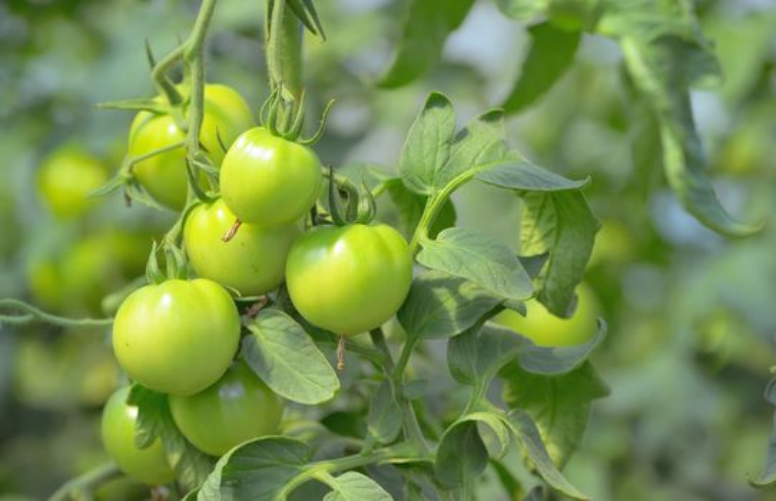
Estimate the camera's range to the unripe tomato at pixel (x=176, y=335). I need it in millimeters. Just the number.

954

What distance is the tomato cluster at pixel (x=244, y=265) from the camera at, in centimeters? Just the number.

97.6

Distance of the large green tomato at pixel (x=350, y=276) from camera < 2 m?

yes

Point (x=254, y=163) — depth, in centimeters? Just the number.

94.4

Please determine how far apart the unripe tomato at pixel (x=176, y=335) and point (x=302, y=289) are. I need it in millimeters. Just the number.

64

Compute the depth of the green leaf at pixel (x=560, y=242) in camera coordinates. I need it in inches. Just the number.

40.8

